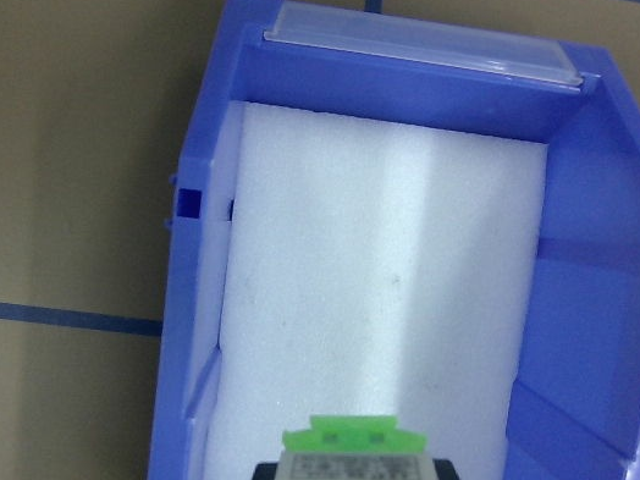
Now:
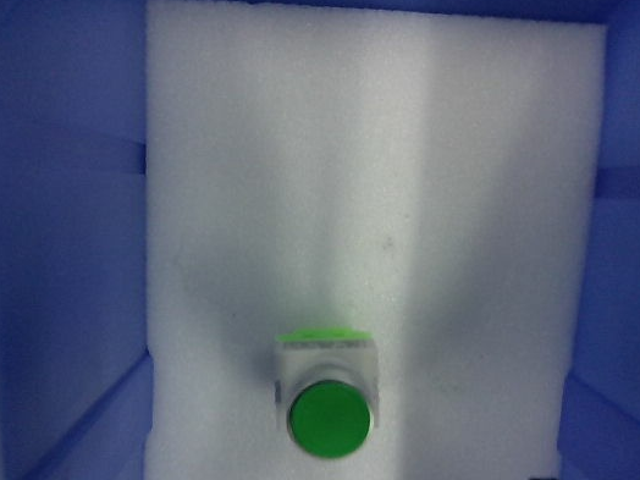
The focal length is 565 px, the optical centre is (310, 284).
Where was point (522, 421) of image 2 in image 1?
[481, 412]
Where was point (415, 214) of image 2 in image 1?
[415, 261]
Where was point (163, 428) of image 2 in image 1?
[225, 403]
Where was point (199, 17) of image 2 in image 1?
[279, 118]
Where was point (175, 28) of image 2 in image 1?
[262, 124]
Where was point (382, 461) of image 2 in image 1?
hidden
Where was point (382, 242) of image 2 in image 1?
[392, 279]
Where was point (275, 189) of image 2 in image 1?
[320, 237]
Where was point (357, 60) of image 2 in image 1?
[382, 155]
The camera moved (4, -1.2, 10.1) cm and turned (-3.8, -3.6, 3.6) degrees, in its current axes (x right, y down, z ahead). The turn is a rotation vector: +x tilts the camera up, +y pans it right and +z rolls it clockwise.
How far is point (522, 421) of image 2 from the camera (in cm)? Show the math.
Match in image 1: (481, 412)
Lens distortion: small
Corrected for the turn = (481, 412) rotated by (3.8, 3.6, -3.6) degrees = (525, 363)
Disparity in y = 363 − 421 = -58 px
Pixels from centre = 363 − 284 = 79 px
Depth = (focal length × move down − pixels from centre × move ahead) / disparity = (565 × (-1.2) − 79 × 10.1) / (-58) = (-678 − 797.9) / (-58) = -1475.9 / (-58) = 25.4 cm
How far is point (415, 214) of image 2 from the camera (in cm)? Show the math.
Match in image 1: (415, 261)
Lens distortion: small
Corrected for the turn = (415, 261) rotated by (3.8, 3.6, -3.6) degrees = (450, 215)
Disparity in x = 450 − 415 = 35 px
Pixels from centre = 450 − 310 = 140 px
Depth = (focal length × move right − pixels from centre × move ahead) / disparity = (565 × 4 − 140 × 10.1) / 35 = (2260 − 1414) / 35 = 846 / 35 = 24.2 cm
